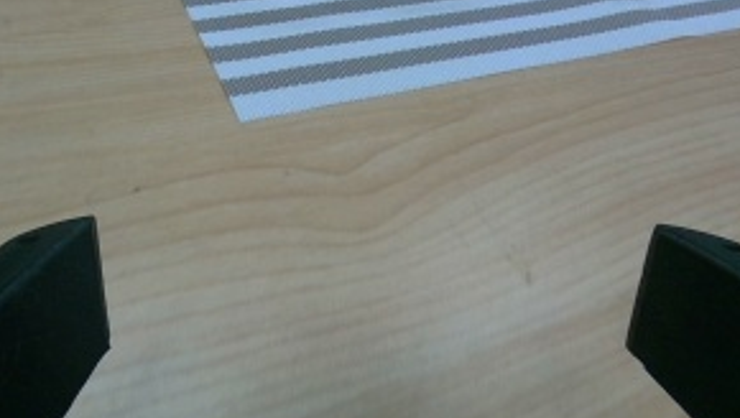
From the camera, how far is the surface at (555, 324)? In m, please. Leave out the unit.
0.160
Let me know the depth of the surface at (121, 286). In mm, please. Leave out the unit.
146
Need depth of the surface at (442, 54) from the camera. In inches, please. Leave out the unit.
9.5
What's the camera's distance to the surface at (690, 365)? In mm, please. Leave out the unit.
88
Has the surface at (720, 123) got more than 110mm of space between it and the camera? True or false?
True.
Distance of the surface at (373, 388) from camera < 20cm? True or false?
True.
